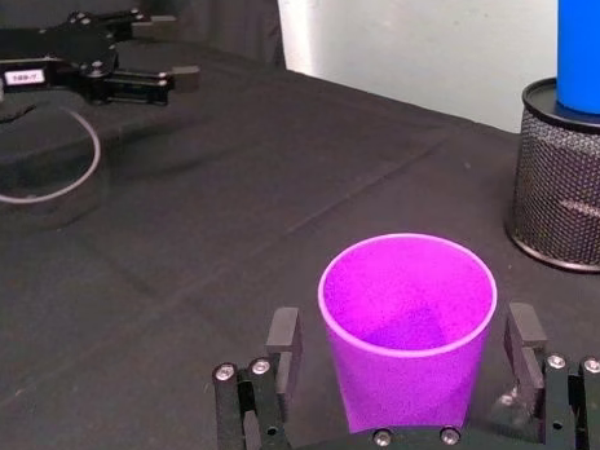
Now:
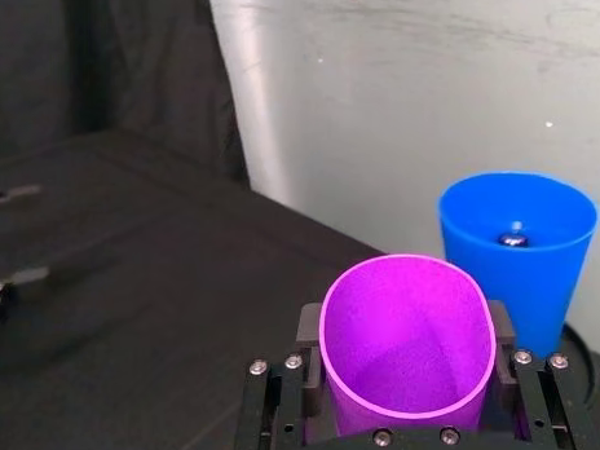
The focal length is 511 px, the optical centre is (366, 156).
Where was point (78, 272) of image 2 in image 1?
[180, 124]
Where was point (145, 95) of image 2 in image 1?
[201, 14]
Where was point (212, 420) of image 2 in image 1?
[329, 203]
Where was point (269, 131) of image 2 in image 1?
[310, 61]
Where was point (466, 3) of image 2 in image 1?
out of view
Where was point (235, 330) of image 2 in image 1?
[332, 157]
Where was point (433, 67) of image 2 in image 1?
out of view
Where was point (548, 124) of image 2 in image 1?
hidden
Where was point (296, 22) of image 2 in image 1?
out of view
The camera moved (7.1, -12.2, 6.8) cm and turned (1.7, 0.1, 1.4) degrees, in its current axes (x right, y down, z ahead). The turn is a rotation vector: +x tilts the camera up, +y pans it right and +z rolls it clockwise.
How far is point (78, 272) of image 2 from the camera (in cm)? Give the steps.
In image 1: (180, 124)
Lens distortion: small
Without the rotation = (180, 124) rotated by (-1.7, -0.1, -1.4) degrees = (179, 144)
Parallax in y = 144 − 272 = -128 px
Pixels from centre = 144 − 156 = -12 px
Depth = (focal length × move down − pixels from centre × move ahead) / parallax = (511 × (-12.2) − (-12) × 6.8) / (-128) = (-6234.2 − (-81.6)) / (-128) = -6152.6 / (-128) = 48.1 cm
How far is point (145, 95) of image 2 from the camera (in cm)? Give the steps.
In image 1: (201, 14)
Lens distortion: small
Without the rotation = (201, 14) rotated by (-1.7, -0.1, -1.4) degrees = (198, 34)
Parallax in y = 34 − 95 = -61 px
Pixels from centre = 34 − 156 = -122 px
Depth = (focal length × move down − pixels from centre × move ahead) / parallax = (511 × (-12.2) − (-122) × 6.8) / (-61) = (-6234.2 − (-829.6)) / (-61) = -5404.6 / (-61) = 88.6 cm
